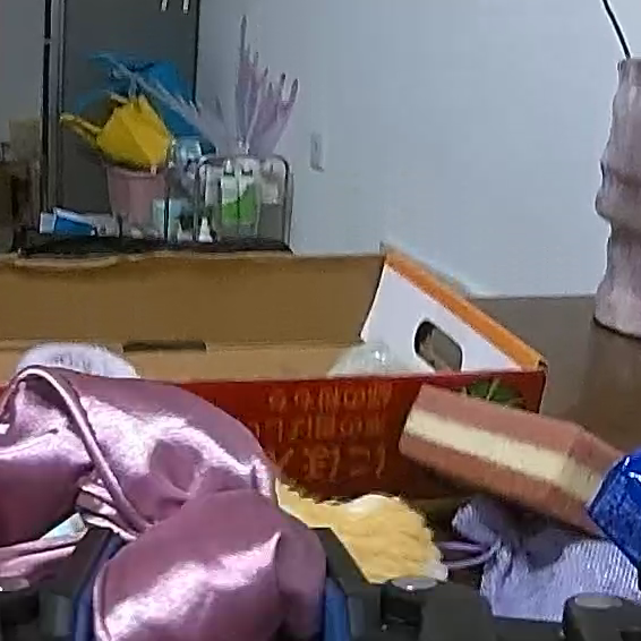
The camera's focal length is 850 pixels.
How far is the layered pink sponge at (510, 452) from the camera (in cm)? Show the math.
True span ≈ 3.5 cm
Edges: (494, 495), (526, 411)
Apparent span = √((526 − 494)² + (495 − 411)²) = 90 px
Distance from the camera = focal length × true span ÷ apparent span = 850 × 3.5 ÷ 90 = 33.1 cm
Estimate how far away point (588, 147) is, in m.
1.073
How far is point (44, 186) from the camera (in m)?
3.255
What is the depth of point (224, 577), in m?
0.116
